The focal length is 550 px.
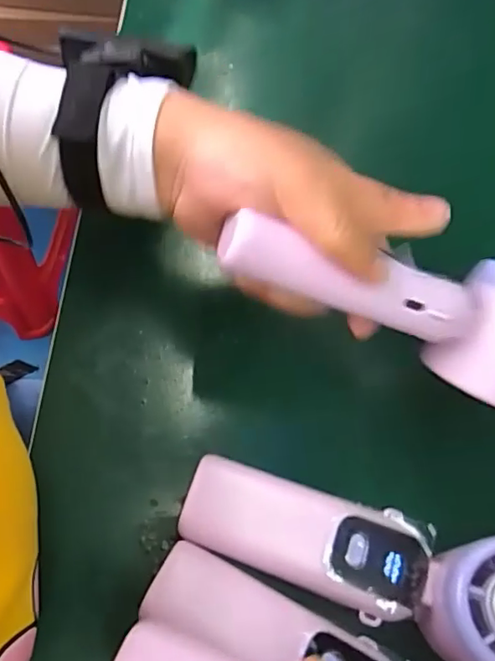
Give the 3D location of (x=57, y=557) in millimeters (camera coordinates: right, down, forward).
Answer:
(-100, 117, 258)

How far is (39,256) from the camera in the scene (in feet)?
3.128

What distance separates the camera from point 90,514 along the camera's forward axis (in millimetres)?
268

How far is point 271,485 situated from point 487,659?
10.2 centimetres

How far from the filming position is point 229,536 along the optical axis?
0.254 m

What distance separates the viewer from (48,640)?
242mm

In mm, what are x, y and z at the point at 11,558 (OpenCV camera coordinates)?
(-93, 89, 191)

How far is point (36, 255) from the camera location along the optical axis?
3.102 ft

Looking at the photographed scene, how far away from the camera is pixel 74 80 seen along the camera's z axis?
0.256m

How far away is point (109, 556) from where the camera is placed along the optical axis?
261 mm

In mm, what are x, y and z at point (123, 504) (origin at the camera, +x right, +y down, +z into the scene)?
(-68, 91, 270)

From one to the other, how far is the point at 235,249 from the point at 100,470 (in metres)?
0.136

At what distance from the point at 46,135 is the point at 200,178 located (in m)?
0.081

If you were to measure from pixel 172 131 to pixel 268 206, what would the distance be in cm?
6.2

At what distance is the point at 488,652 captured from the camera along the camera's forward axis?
0.226 meters

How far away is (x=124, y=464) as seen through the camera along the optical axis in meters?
0.277
